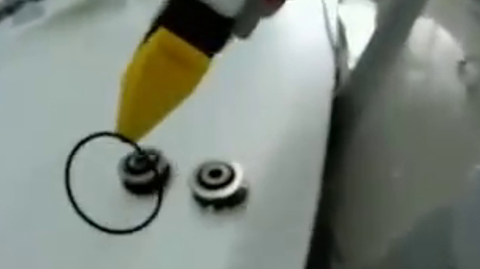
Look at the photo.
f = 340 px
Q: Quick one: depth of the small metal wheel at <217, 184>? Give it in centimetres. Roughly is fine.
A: 25 centimetres
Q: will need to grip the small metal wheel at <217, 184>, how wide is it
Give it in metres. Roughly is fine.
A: 0.04 metres
